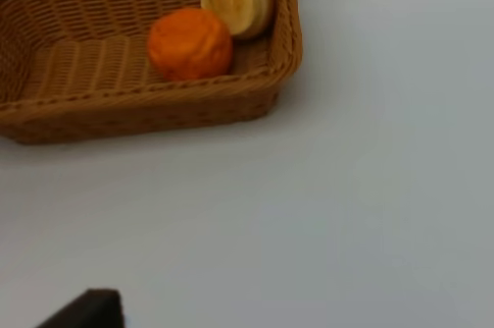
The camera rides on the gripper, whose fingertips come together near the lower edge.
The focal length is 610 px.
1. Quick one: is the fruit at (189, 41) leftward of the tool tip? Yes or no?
yes
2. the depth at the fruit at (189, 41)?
~52.9 cm
